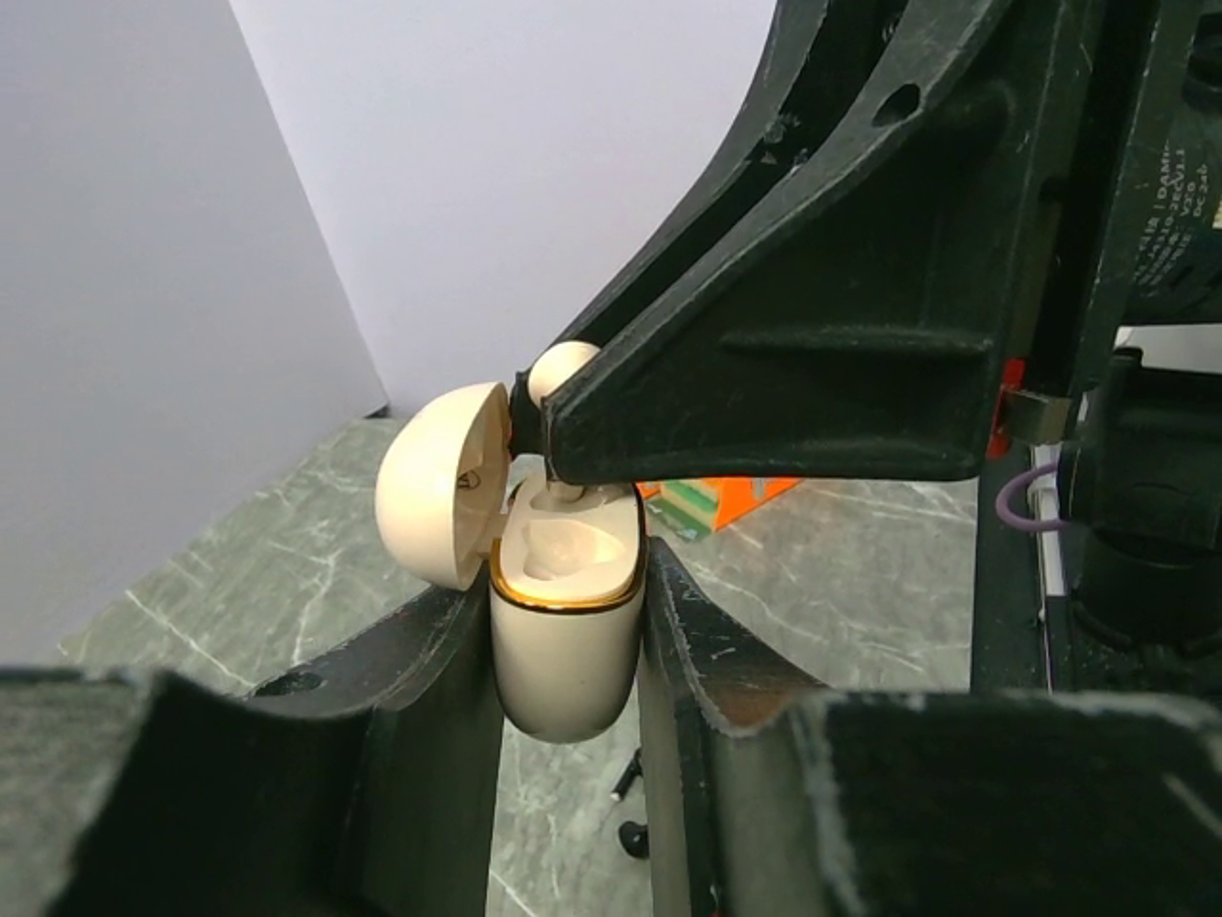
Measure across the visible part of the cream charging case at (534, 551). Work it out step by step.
Real size ≈ 5.1 cm
Edge pixels: (430, 405), (631, 685)
Size in the image = √((631 - 430)² + (685 - 405)²) = 345 px
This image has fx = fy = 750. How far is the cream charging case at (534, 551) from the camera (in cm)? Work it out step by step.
Depth = focal length · real size / size in the image = 750 · 5.1 / 345 = 11.1 cm
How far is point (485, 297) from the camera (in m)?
0.807
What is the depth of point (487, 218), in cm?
75.2
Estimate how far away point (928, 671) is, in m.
0.409
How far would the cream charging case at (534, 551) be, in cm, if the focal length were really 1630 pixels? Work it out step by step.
Depth = focal length · real size / size in the image = 1630 · 5.1 / 345 = 24.1 cm
